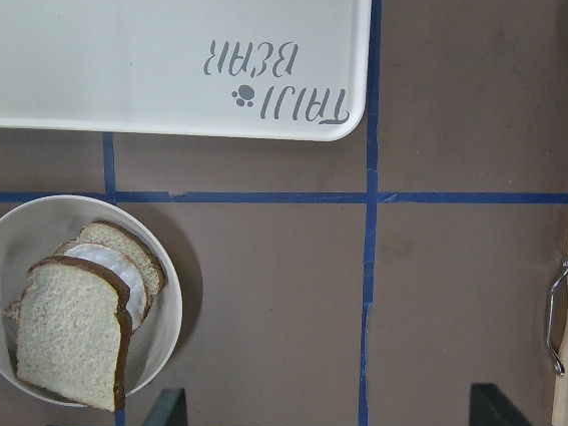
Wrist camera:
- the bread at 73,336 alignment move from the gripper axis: Left by 20.5 centimetres, then down by 6.5 centimetres
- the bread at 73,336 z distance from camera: 41.2 centimetres
